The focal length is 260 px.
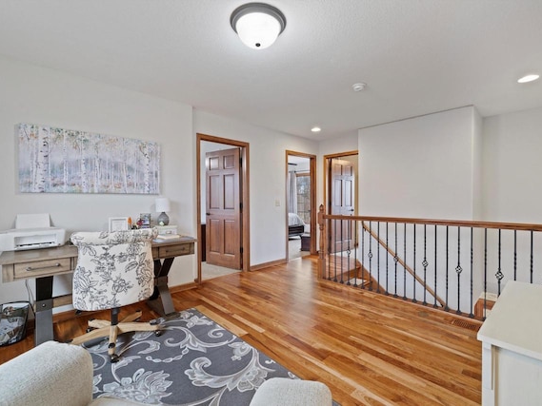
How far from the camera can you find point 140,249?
2.15 meters

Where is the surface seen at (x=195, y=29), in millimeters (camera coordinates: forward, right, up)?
(1963, -560, 1291)

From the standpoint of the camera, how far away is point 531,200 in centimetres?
366

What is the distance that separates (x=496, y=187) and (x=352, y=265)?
2.49 metres

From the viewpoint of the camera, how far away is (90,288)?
200 cm

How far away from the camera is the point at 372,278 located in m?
4.64

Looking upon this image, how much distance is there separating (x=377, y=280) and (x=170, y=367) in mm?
3387

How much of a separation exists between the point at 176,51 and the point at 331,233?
14.3 feet

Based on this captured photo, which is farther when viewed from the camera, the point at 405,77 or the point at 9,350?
the point at 405,77

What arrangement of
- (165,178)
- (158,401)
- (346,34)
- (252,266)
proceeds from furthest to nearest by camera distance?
(252,266) > (165,178) > (346,34) > (158,401)

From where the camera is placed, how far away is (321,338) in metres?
2.26

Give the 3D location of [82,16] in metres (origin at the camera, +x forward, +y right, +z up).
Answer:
(1.82, -1.30, 1.29)

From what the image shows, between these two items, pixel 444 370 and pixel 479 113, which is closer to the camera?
pixel 444 370

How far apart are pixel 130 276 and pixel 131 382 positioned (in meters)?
0.73

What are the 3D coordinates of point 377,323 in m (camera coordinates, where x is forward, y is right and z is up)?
(2.52, 1.02, -1.16)

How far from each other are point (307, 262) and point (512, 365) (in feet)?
13.9

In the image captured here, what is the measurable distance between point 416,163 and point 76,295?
4.45 meters

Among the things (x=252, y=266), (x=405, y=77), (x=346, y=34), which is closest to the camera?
(x=346, y=34)

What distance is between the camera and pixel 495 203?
3.93 metres

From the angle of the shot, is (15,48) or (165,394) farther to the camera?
(15,48)

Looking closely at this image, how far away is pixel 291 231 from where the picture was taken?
7.76 metres

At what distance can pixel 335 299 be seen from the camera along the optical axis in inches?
125

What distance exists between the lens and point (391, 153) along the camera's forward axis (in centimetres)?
433
